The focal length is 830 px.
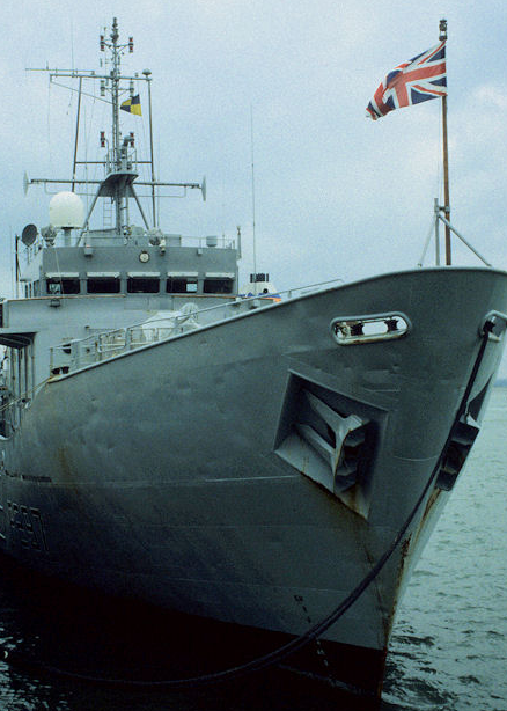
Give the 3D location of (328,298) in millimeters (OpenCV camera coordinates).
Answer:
(693, -532, 7660)

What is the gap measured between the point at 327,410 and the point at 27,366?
7979mm

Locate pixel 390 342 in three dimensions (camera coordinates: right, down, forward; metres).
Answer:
(1.23, -0.12, 7.43)

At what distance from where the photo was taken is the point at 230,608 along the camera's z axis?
914cm

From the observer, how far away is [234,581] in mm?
8948

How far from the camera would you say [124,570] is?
10.4 meters

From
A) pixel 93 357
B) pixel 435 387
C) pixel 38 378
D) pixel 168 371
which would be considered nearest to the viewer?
pixel 435 387

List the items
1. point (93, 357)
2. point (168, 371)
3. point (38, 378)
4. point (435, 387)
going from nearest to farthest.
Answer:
point (435, 387) → point (168, 371) → point (93, 357) → point (38, 378)

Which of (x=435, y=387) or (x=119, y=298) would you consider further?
(x=119, y=298)

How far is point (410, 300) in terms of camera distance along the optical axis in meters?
7.33

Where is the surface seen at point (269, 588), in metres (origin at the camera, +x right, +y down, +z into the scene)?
(0.16, 2.43, 8.65)

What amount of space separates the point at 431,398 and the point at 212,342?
2300mm

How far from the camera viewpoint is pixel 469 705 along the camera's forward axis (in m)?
9.22

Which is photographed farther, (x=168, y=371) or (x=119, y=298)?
(x=119, y=298)

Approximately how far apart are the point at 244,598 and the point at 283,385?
256 centimetres

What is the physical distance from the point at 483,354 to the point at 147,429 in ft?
12.3

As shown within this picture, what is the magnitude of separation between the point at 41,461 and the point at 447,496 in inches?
223

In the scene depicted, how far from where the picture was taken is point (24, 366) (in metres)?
14.7

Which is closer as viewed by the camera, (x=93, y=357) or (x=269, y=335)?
(x=269, y=335)

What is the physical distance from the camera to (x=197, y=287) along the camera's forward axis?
581 inches

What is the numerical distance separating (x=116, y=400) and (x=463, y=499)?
795 inches

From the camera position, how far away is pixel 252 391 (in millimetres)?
8155

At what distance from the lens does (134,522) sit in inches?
385
